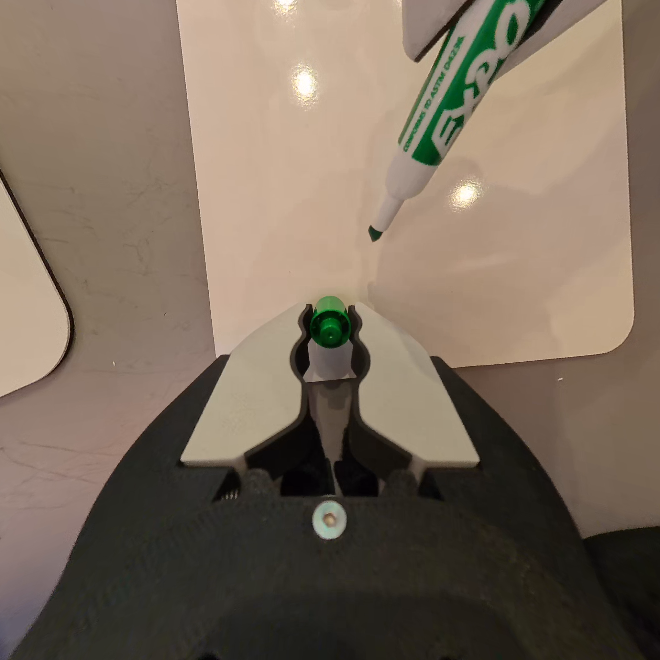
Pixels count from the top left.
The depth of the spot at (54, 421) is 14cm.
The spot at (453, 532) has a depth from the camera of 5cm.
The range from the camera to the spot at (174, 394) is 15cm.
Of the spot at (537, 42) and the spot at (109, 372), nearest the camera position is the spot at (537, 42).
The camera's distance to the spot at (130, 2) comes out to 14cm.
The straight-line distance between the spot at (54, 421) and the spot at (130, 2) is 22cm.
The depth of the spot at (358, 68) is 14cm.
